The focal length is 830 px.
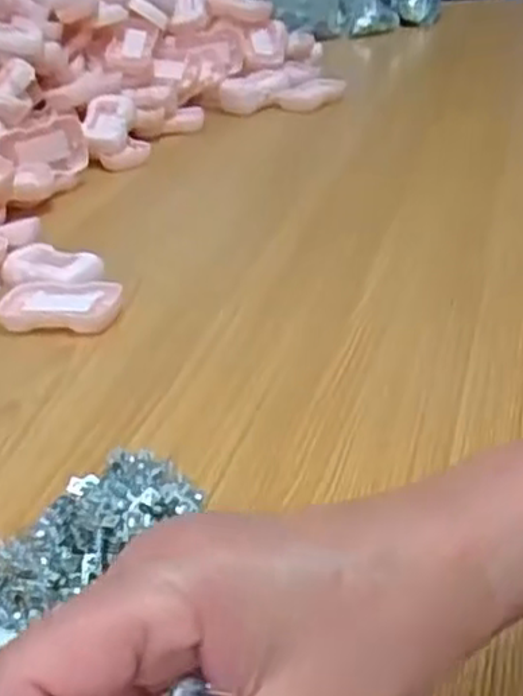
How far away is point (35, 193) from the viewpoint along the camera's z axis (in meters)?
0.85

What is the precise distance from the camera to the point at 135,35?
3.575 feet

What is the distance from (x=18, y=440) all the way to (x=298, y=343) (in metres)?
0.21

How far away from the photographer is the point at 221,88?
1.08m

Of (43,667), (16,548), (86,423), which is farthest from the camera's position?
(86,423)

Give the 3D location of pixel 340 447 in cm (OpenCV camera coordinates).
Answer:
(4.5, 5.9, 47.7)

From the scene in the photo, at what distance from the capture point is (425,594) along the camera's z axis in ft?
0.65

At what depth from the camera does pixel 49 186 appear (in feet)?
2.83

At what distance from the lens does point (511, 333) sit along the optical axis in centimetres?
57.6

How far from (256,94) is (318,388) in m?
0.65

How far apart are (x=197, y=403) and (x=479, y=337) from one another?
0.20 metres

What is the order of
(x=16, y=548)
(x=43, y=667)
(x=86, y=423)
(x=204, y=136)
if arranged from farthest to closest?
(x=204, y=136)
(x=86, y=423)
(x=16, y=548)
(x=43, y=667)

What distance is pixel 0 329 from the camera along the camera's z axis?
0.64 metres

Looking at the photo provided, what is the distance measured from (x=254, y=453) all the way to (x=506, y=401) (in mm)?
158

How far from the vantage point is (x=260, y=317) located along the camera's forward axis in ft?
2.09

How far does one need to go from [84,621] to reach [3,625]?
214mm

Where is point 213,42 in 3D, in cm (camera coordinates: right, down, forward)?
(-6.1, -37.2, 110.0)

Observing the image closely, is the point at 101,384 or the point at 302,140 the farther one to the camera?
the point at 302,140

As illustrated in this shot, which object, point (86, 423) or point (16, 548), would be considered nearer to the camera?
point (16, 548)

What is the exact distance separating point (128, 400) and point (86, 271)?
18.8cm

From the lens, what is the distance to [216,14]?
3.756 feet

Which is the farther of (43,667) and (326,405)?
(326,405)

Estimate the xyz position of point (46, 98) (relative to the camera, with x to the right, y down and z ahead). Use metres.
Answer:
(-0.246, -0.277, 0.992)
